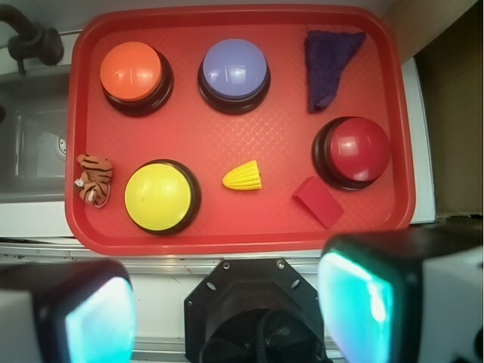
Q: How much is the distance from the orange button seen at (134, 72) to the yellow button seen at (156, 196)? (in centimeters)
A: 13.6
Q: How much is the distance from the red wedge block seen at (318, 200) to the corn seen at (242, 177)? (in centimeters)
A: 9.2
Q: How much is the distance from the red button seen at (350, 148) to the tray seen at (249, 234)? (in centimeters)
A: 14.7
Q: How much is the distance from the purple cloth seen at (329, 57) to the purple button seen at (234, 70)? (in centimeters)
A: 12.2
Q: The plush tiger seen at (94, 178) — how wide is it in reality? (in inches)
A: 1.3
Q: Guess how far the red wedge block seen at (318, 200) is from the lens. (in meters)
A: 0.284
